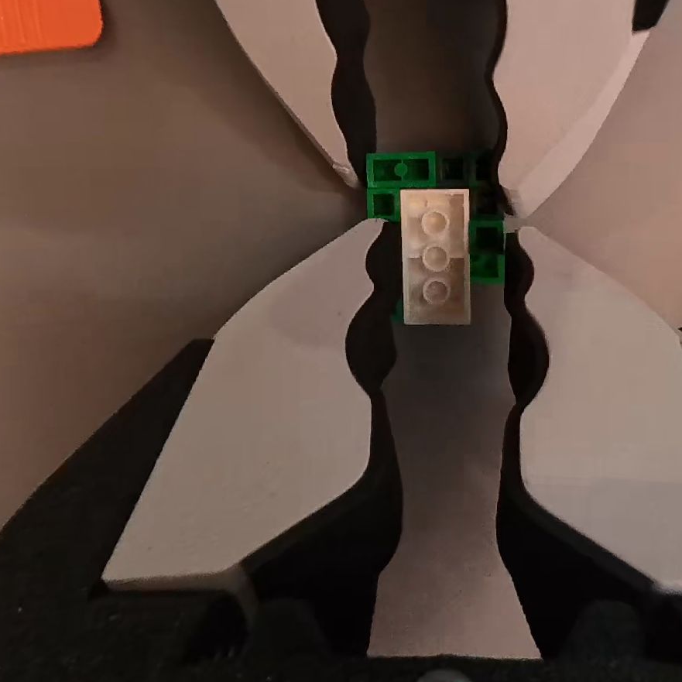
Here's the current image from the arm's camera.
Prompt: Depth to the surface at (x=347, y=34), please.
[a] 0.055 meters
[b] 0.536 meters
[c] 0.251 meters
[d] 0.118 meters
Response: d

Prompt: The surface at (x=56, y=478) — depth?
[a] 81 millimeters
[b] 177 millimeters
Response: a

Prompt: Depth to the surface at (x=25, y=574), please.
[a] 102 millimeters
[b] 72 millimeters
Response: b

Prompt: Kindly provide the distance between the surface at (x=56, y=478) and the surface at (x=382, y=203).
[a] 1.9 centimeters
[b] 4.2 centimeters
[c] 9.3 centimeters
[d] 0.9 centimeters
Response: c

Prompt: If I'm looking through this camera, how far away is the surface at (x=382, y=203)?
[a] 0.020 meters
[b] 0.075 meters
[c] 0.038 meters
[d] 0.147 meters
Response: d

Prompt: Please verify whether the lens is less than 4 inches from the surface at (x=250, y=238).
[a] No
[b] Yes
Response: a

